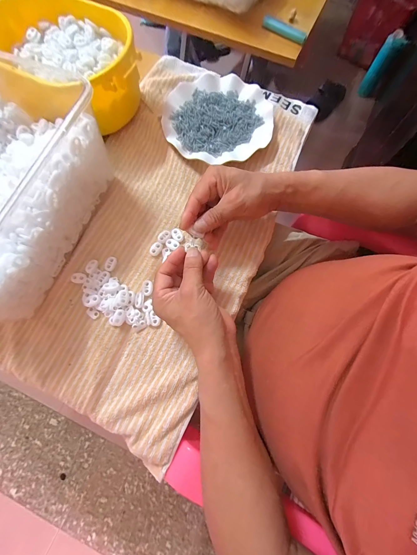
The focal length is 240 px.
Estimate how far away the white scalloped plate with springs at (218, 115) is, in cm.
41.0
